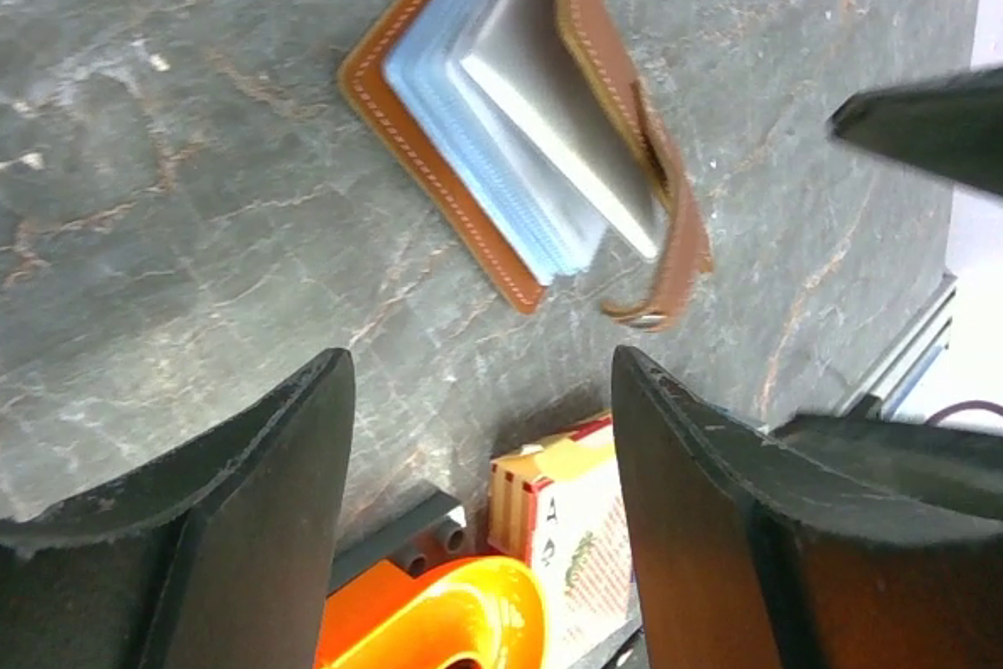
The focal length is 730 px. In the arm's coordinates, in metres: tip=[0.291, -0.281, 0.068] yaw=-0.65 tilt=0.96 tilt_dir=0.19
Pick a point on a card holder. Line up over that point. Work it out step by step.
Card holder: pixel (585, 26)
Going straight down, the gripper lands at: (323, 308)
Error right in the picture ≈ 0.066 m
Error up in the picture ≈ 0.072 m
Picture right, in the arm's axes = (cos(yaw), sin(yaw)) = (cos(-0.65), sin(-0.65)) = (0.796, -0.605)
Picture up, in the arm's axes = (-sin(yaw), cos(yaw)) = (0.605, 0.796)
Move = error right × picture right + error up × picture up = 0.066 × (0.796, -0.605) + 0.072 × (0.605, 0.796) = (0.096, 0.017) m
Goal = tip + move = (0.291, -0.281) + (0.096, 0.017) = (0.387, -0.264) m
Length of the move = √(0.096² + 0.017²) = 0.097 m
Lined up before moving (within 0.02 m)? 0.097 ≥ 0.02, so no
